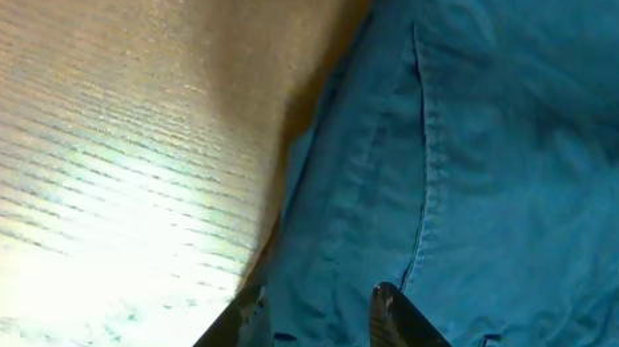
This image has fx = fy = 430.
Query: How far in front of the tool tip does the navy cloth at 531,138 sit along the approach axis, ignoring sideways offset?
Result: 0.148 metres
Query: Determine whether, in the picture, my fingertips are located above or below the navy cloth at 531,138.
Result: below
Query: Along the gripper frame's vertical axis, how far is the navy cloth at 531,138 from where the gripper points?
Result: 0.026 metres down
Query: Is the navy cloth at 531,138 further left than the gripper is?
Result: no
